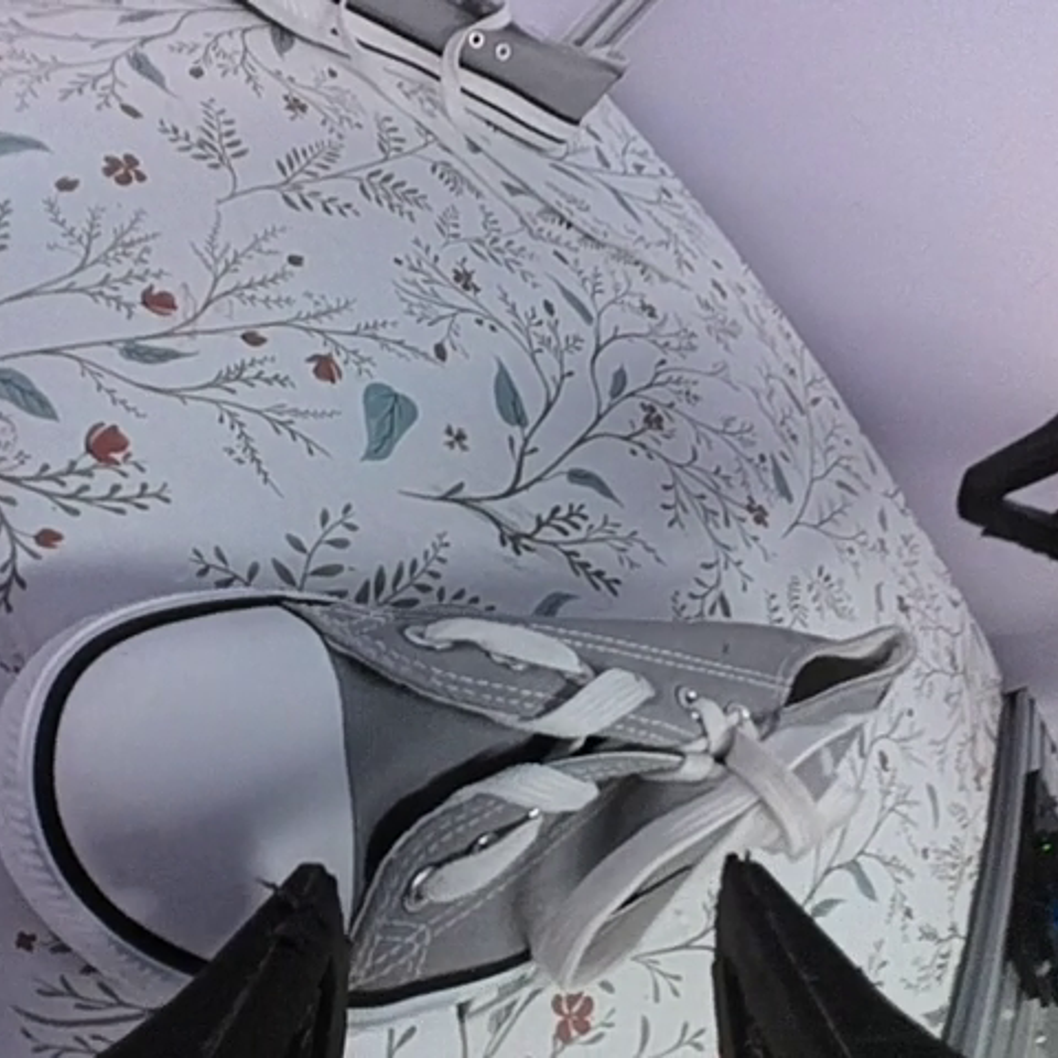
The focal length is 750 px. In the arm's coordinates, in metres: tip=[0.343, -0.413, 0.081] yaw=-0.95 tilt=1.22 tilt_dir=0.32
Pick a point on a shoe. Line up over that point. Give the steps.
Shoe: pixel (505, 783)
Where the gripper would land: (397, 921)
Gap right in the picture ≈ 0.014 m
Gap up in the picture ≈ 0.026 m
Picture right, in the arm's axes = (cos(yaw), sin(yaw)) = (cos(-0.95), sin(-0.95)) = (0.582, -0.813)
Picture up, in the arm's axes = (-sin(yaw), cos(yaw)) = (0.813, 0.582)
Move = gap right × picture right + gap up × picture up = 0.014 × (0.582, -0.813) + 0.026 × (0.813, 0.582) = (0.029, 0.004) m
New position = tip + move = (0.343, -0.413) + (0.029, 0.004) = (0.372, -0.409) m
Distance to move = √(0.029² + 0.004²) = 0.029 m
Already lined up (within 0.02 m)? 0.029 ≥ 0.02, so no
